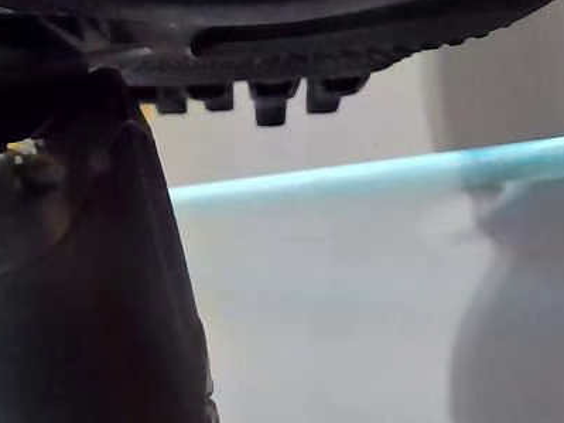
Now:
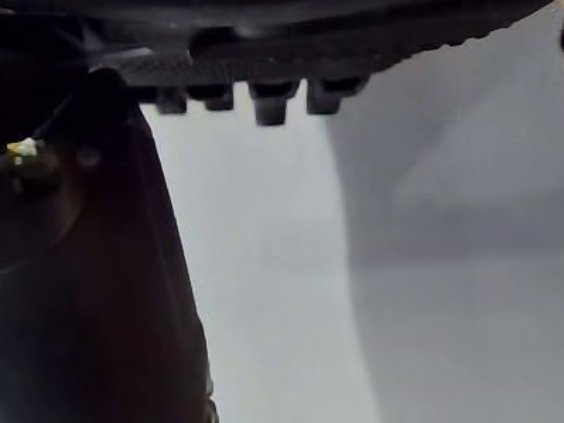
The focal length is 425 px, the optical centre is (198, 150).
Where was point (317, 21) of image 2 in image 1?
on the gripper
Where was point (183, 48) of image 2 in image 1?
on the gripper
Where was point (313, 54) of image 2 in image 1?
on the gripper
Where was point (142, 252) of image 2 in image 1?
on the gripper
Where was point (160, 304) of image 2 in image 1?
on the gripper
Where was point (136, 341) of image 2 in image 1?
on the gripper
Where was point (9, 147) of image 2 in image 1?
on the gripper
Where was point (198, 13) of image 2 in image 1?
on the gripper
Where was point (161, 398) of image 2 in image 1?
on the gripper
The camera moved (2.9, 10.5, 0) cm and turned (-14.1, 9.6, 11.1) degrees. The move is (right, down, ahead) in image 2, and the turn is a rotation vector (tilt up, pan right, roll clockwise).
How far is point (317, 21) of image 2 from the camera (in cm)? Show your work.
Match in image 1: it moves with the camera, so can't triangulate
Estimated depth ~ 6.1 cm
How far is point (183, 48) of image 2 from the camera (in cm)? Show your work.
Match in image 1: it moves with the camera, so can't triangulate
Estimated depth ~ 6.7 cm
